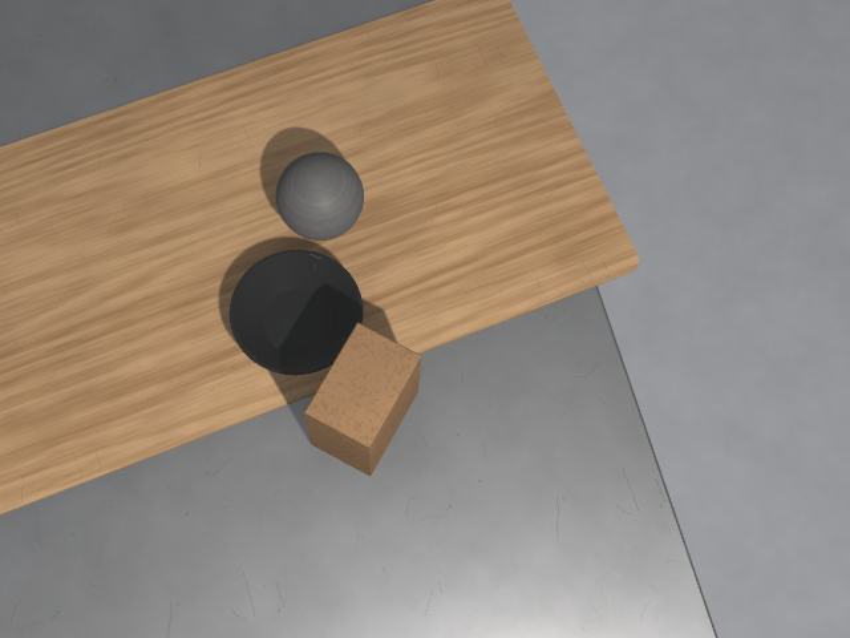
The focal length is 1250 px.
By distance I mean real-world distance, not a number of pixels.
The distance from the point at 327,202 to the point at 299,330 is 8 centimeters.
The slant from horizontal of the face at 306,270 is 47 deg.
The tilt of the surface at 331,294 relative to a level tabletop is 46 deg.
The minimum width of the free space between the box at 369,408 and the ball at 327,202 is 8 centimeters.
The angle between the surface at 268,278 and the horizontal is 47 deg.
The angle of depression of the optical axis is 70 deg.
